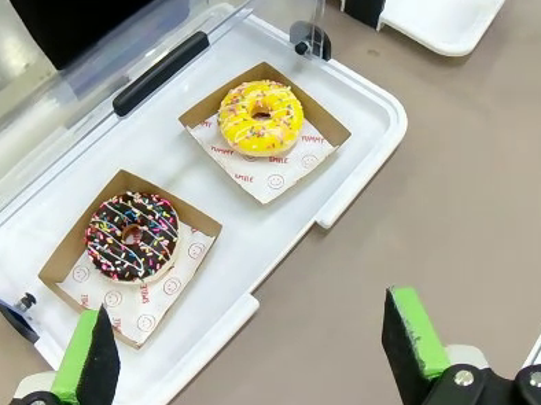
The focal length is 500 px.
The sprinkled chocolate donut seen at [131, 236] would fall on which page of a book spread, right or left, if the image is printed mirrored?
Right.
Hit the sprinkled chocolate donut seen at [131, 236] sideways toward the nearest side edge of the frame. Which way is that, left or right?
Left.
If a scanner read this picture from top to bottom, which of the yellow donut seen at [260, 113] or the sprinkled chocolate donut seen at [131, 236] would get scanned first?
The yellow donut.
